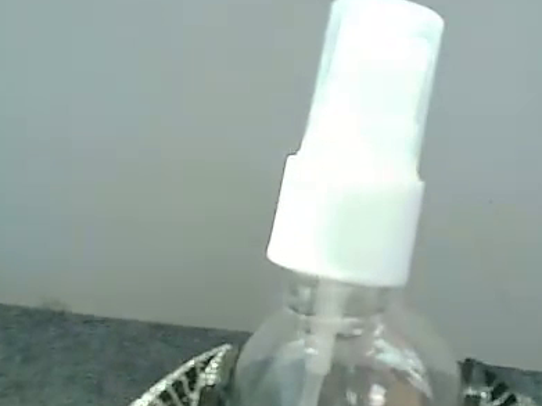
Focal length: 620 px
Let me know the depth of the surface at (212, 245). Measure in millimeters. 275
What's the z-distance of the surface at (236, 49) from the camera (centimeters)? 24.2
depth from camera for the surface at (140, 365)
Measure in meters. 0.264
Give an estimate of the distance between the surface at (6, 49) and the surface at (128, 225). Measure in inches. 3.3
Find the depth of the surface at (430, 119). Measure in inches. 9.3
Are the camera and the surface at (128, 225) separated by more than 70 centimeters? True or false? False.
